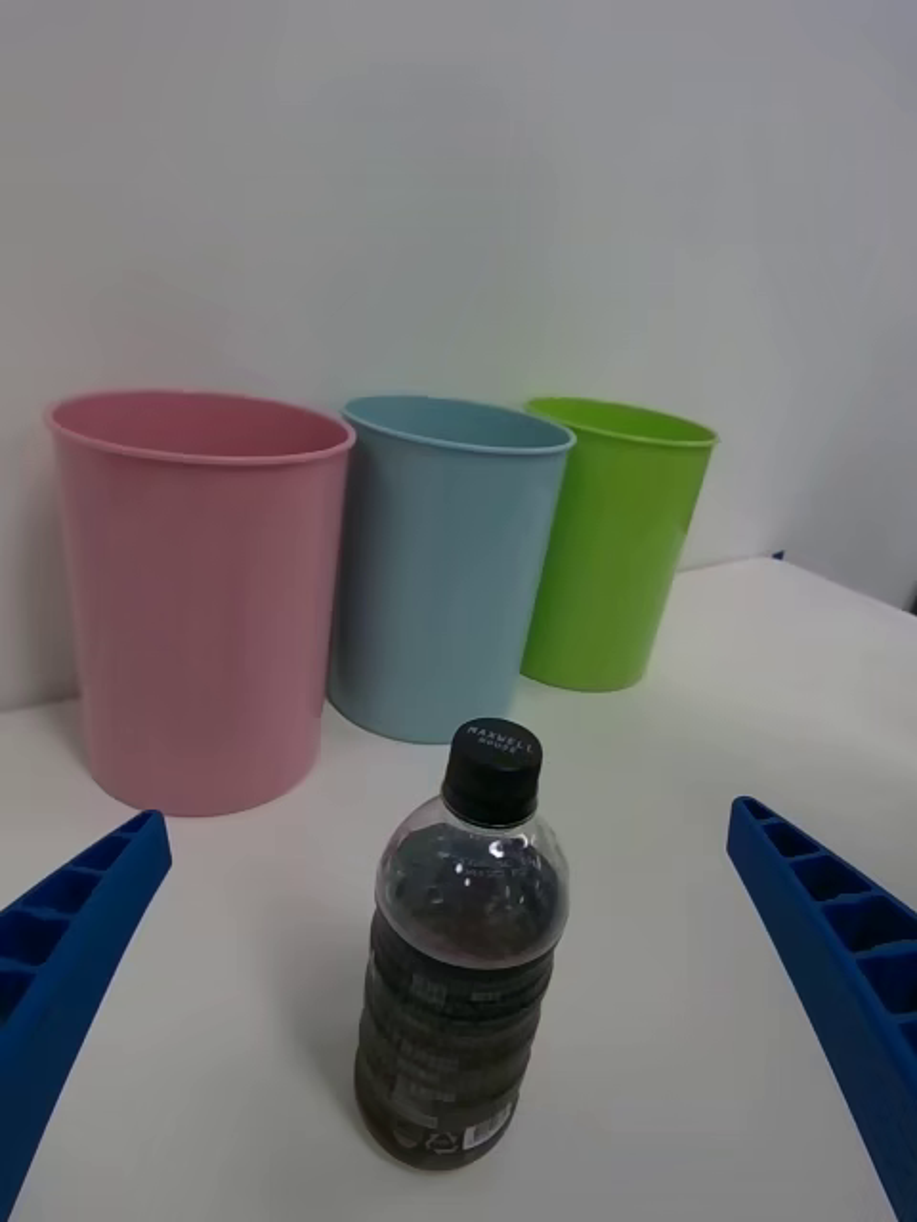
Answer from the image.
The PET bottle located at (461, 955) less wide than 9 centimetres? yes
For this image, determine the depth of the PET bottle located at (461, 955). 24.1 centimetres
